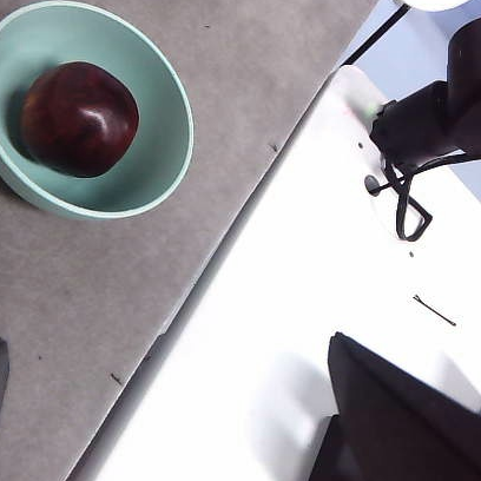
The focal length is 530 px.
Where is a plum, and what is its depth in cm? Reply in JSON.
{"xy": [80, 119], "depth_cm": 27.1}
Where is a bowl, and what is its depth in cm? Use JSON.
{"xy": [167, 114], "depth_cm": 31.8}
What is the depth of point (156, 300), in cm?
32.8
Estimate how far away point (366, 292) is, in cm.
42.9
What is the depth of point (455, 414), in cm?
8.4
